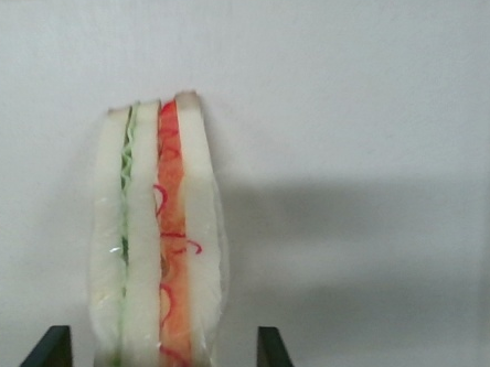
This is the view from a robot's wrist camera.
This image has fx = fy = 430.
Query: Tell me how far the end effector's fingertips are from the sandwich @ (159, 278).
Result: The fingertips are 31mm from the sandwich @ (159, 278).
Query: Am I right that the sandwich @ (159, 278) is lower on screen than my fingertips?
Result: No.
